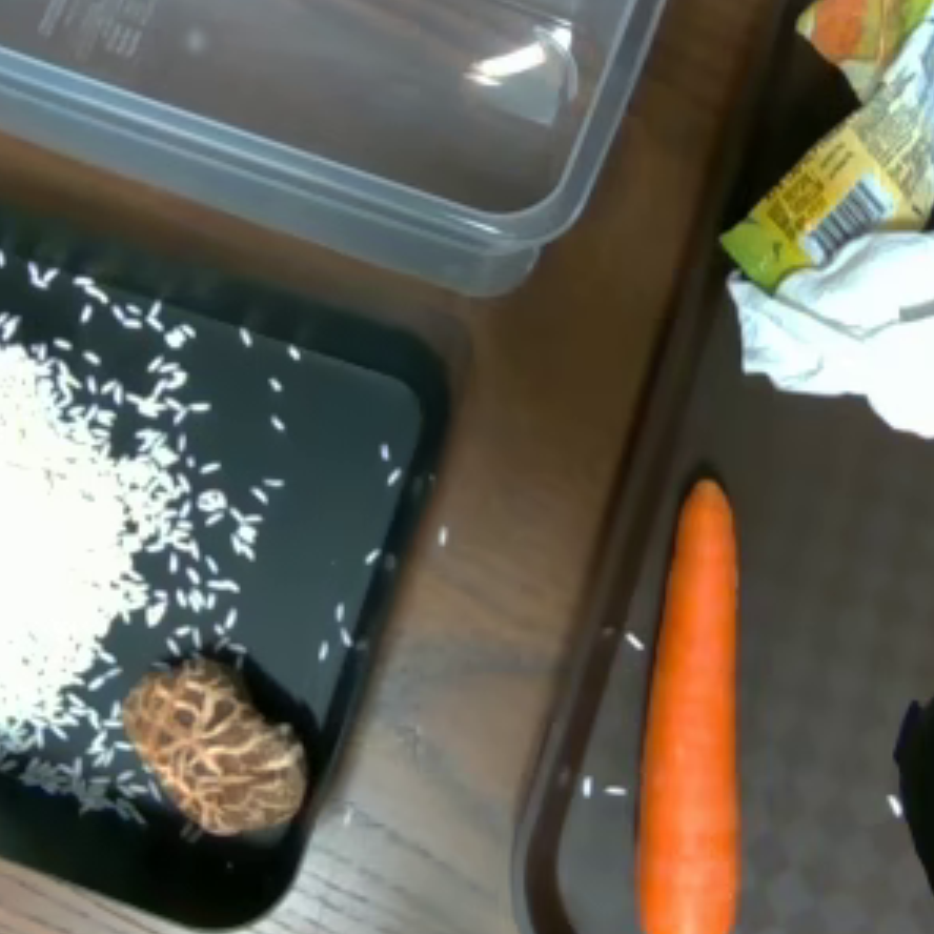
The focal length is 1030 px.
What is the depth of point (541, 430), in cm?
35.5
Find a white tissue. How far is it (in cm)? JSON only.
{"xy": [878, 323], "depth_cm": 32.7}
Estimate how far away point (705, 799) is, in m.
0.305
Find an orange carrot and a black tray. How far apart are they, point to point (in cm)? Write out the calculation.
Orange carrot: at (689, 840), depth ~ 30.2 cm
Black tray: at (212, 885), depth ~ 32.0 cm
Difference across the image ~ 14.6 cm
Depth difference = 32.0 - 30.2 = 1.8 cm
Total distance = sqrt(difference across the image**2 + depth difference**2) = sqrt(14.6**2 + 1.8**2) = 14.7 cm
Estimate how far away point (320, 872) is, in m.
0.328
